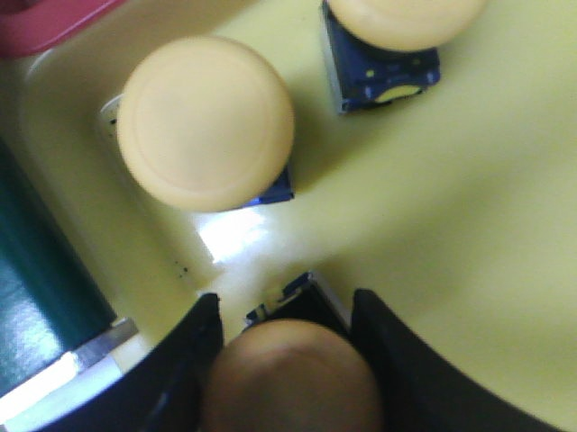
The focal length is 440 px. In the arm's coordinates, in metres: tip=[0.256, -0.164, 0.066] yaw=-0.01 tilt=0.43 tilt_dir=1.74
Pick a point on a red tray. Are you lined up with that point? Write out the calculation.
Red tray: pixel (44, 19)
Going straight down, the gripper lands at: (296, 327)
Offset right in the picture ≈ -0.081 m
Offset up in the picture ≈ 0.095 m
Picture right, in the arm's axes = (cos(yaw), sin(yaw)) = (cos(-0.01), sin(-0.01)) = (1.000, -0.010)
Picture up, in the arm's axes = (-sin(yaw), cos(yaw)) = (0.010, 1.000)
Move = offset right × picture right + offset up × picture up = -0.081 × (1.000, -0.010) + 0.095 × (0.010, 1.000) = (-0.080, 0.096) m
Goal = tip + move = (0.256, -0.164) + (-0.080, 0.096) = (0.176, -0.068) m
Distance to move = √((-0.080)² + 0.096²) = 0.125 m
Lined up (within 0.02 m)? 0.125 ≥ 0.02, so no
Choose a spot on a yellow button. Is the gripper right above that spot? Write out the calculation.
Yellow button: pixel (290, 377)
Going straight down, the gripper lands at: (296, 327)
Offset right in the picture ≈ 0.001 m
Offset up in the picture ≈ -0.002 m
Picture right, in the arm's axes = (cos(yaw), sin(yaw)) = (cos(-0.01), sin(-0.01)) = (1.000, -0.010)
Picture up, in the arm's axes = (-sin(yaw), cos(yaw)) = (0.010, 1.000)
Move = offset right × picture right + offset up × picture up = 0.001 × (1.000, -0.010) + (-0.002) × (0.010, 1.000) = (0.001, -0.002) m
Goal = tip + move = (0.256, -0.164) + (0.001, -0.002) = (0.257, -0.166) m
Distance to move = √(0.001² + (-0.002)²) = 0.002 m
Lined up (within 0.02 m)? 0.002 < 0.02, so yes
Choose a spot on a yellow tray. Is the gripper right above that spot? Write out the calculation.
Yellow tray: pixel (469, 226)
Going straight down, the gripper lands at: (296, 327)
Offset right in the picture ≈ 0.061 m
Offset up in the picture ≈ 0.026 m
Picture right, in the arm's axes = (cos(yaw), sin(yaw)) = (cos(-0.01), sin(-0.01)) = (1.000, -0.010)
Picture up, in the arm's axes = (-sin(yaw), cos(yaw)) = (0.010, 1.000)
Move = offset right × picture right + offset up × picture up = 0.061 × (1.000, -0.010) + 0.026 × (0.010, 1.000) = (0.061, 0.025) m
Goal = tip + move = (0.256, -0.164) + (0.061, 0.025) = (0.317, -0.139) m
Distance to move = √(0.061² + 0.025²) = 0.066 m
Lined up (within 0.02 m)? 0.066 ≥ 0.02, so no
